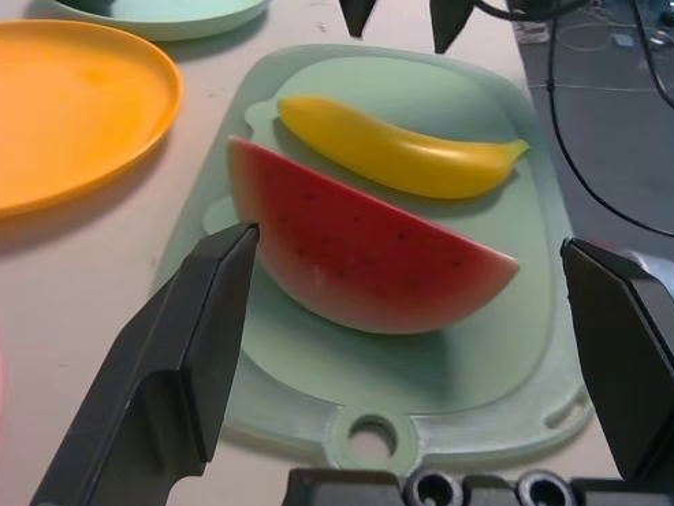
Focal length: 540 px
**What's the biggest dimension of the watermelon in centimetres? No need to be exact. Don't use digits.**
Eleven centimetres.

